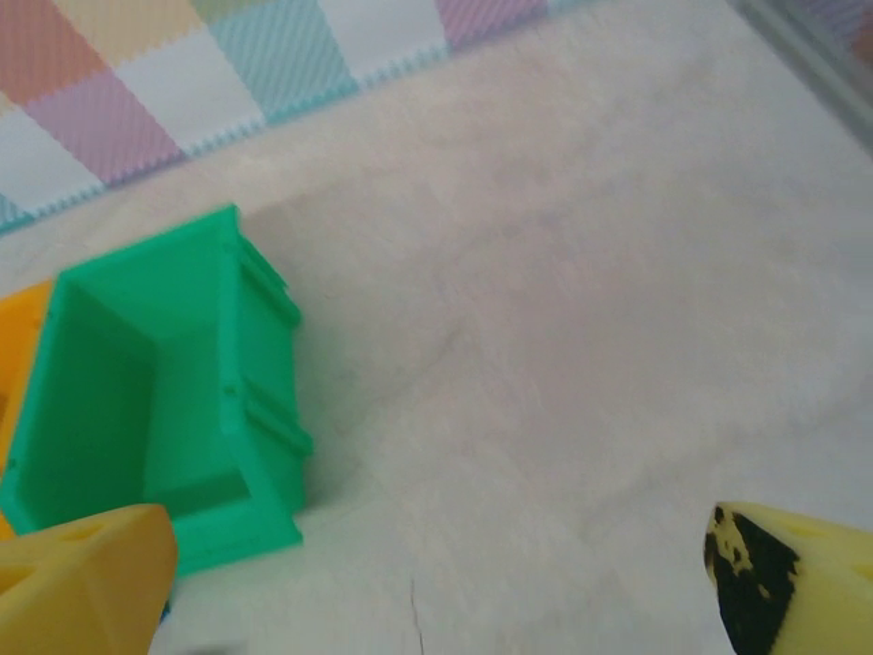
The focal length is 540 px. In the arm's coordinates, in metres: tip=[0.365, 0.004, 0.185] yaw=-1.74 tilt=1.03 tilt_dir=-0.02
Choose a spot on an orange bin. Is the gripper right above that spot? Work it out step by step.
Orange bin: at (22, 310)
Spot straight below the gripper: (538, 608)
Error right in the picture ≈ -0.283 m
Error up in the picture ≈ 0.163 m
Picture right, in the arm's axes = (cos(yaw), sin(yaw)) = (cos(-1.74), sin(-1.74)) = (-0.168, -0.986)
Picture up, in the arm's axes = (-sin(yaw), cos(yaw)) = (0.986, -0.168)
Move = error right × picture right + error up × picture up = -0.283 × (-0.168, -0.986) + 0.163 × (0.986, -0.168) = (0.208, 0.252) m
New position = tip + move = (0.365, 0.004) + (0.208, 0.252) = (0.573, 0.256) m
Length of the move = √(0.208² + 0.252²) = 0.327 m
Lined up (within 0.02 m)? 0.327 ≥ 0.02, so no
